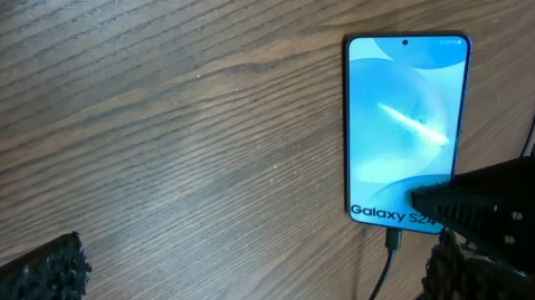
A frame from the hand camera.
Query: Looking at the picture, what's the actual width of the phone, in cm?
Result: 8 centimeters
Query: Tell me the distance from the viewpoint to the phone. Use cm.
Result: 24 centimeters
